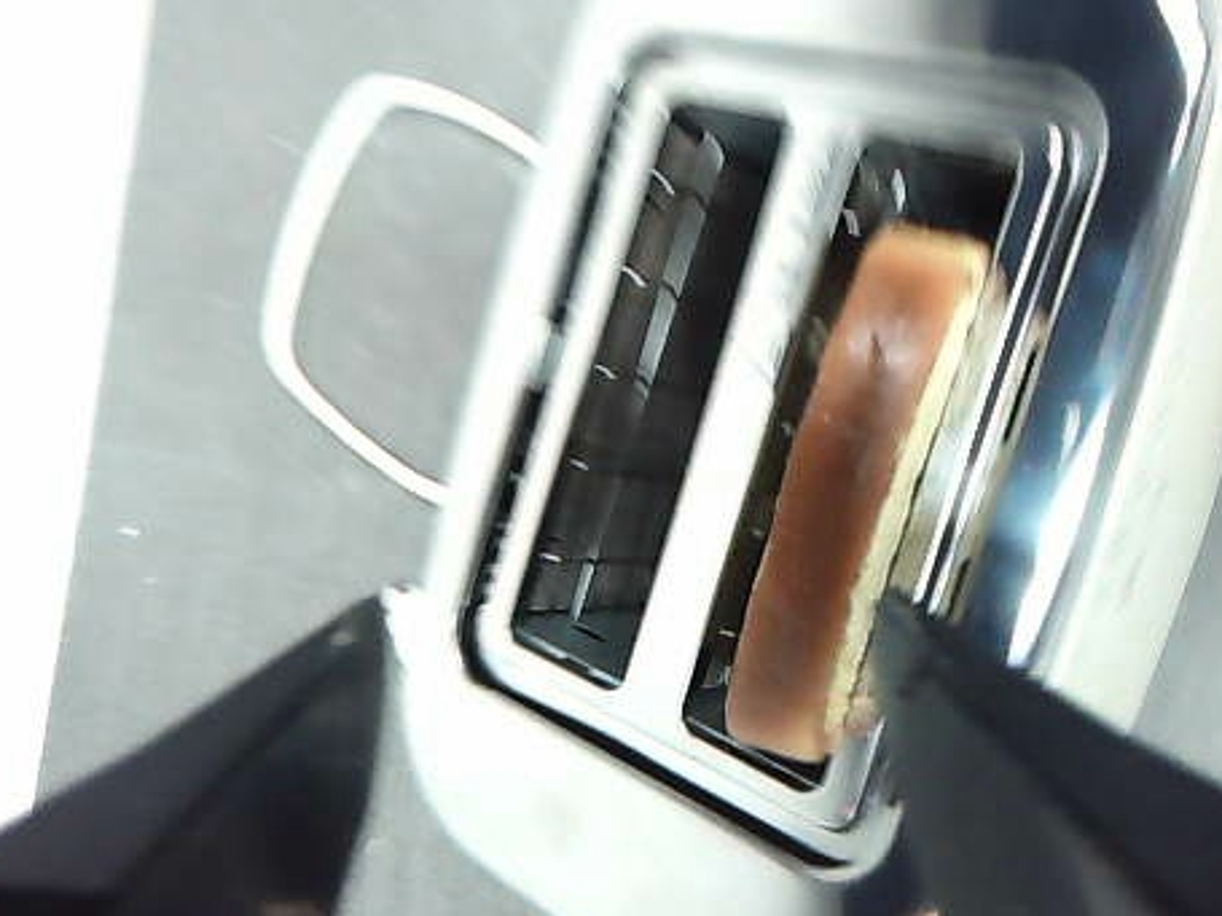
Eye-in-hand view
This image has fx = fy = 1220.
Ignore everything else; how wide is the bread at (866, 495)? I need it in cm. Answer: Around 2.5 centimetres.
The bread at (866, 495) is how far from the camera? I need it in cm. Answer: Around 23.3 centimetres.
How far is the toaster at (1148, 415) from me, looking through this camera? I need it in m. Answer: Around 0.258 metres.
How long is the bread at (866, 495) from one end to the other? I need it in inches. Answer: Around 4.3 inches.
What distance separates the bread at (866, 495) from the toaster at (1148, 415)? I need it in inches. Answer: Around 2.8 inches.
